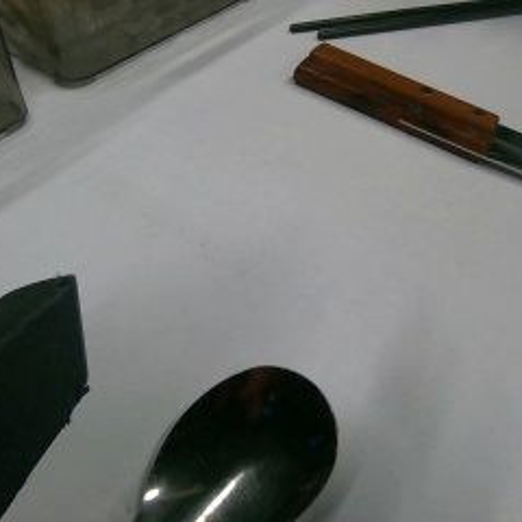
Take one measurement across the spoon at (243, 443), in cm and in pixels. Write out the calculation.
Physical span ≈ 4.2 cm
Edge pixels: (162, 443), (336, 443)
Apparent span = 336 - 162 = 174 px
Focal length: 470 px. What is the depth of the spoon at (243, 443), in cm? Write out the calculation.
Depth = focal length × physical span / apparent span = 470 × 4.2 / 174 = 11.3 cm
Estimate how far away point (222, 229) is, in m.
0.17
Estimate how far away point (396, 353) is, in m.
0.15
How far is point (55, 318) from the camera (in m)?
0.07
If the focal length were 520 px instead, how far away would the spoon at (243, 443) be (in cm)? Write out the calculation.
Depth = focal length × physical span / apparent span = 520 × 4.2 / 174 = 12.6 cm
